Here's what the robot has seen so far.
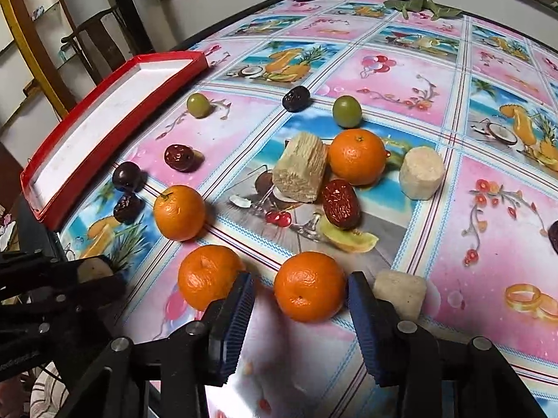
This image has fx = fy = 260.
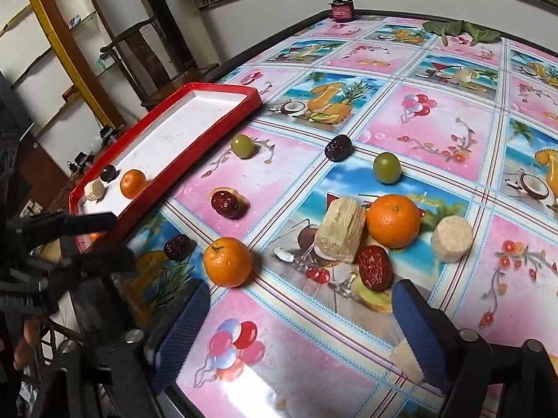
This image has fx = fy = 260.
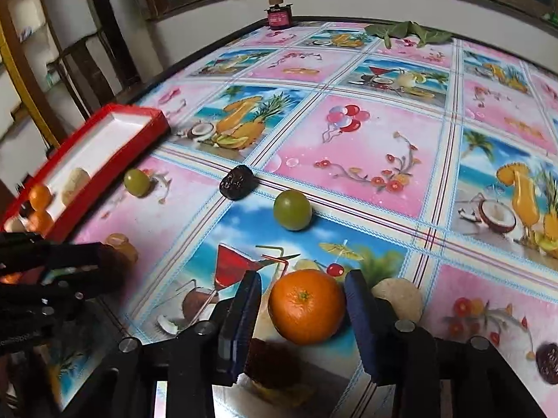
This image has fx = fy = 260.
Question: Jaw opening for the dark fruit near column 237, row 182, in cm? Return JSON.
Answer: {"value_cm": 2.8}

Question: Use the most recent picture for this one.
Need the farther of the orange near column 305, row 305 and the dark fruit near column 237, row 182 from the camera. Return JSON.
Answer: {"value": "dark fruit"}

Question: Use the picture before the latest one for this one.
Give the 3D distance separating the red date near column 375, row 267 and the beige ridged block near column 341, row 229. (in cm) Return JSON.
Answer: {"value_cm": 3.2}

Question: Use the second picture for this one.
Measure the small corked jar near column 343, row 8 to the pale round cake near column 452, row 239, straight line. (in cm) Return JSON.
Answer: {"value_cm": 63.7}

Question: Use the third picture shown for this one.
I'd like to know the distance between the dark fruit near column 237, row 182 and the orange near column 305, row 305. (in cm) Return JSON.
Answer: {"value_cm": 11.0}

